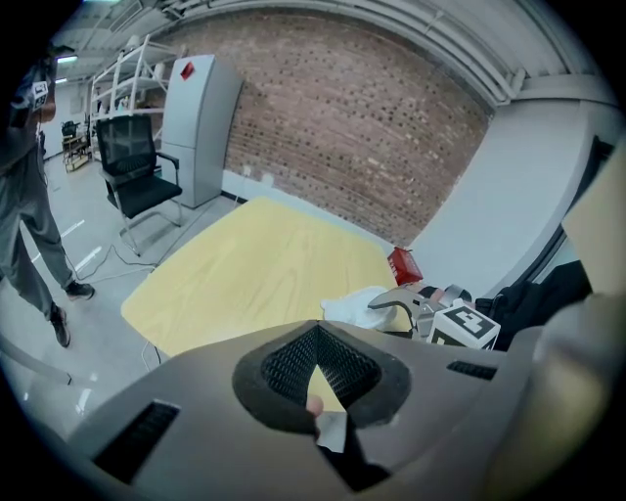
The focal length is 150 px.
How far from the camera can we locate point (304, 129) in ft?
3.95

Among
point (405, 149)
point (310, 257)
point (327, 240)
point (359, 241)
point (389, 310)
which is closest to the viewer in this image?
point (389, 310)

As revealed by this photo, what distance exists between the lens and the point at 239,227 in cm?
38.0

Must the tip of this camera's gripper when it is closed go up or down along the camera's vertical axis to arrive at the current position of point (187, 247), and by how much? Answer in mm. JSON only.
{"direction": "up", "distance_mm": 56}

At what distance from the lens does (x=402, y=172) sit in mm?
1275

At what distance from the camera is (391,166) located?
1268 mm

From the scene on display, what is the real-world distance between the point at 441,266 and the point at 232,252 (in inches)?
64.07

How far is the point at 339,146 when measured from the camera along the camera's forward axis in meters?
1.25

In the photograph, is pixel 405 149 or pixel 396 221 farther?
pixel 396 221

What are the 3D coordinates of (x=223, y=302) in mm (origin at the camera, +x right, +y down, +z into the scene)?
(-154, 94, 222)

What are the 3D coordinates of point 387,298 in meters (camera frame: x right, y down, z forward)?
(0.126, 0.087, 0.228)

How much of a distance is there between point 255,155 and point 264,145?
0.497ft

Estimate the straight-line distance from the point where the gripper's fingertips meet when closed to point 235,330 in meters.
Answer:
0.17

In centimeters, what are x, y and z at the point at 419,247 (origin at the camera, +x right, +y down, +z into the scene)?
(125.5, -1.3, 153.5)

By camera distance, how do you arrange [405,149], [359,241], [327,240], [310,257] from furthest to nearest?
1. [405,149]
2. [359,241]
3. [327,240]
4. [310,257]

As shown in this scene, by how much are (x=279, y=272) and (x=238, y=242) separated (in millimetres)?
130

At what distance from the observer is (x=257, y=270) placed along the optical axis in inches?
11.85

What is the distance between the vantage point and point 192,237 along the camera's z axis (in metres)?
1.07

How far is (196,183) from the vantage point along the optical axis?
1151 mm

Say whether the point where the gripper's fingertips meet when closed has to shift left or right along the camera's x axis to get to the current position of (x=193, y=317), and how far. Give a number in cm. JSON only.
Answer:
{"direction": "left", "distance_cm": 19.7}

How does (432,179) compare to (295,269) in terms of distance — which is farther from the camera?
(432,179)

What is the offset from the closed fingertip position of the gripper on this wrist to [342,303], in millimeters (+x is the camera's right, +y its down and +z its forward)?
(51, 59, 172)

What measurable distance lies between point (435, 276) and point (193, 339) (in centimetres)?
168.2

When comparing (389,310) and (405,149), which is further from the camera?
(405,149)

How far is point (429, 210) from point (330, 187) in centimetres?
119.6

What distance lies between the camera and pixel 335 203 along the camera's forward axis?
1.60 meters

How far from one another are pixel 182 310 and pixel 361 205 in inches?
65.95
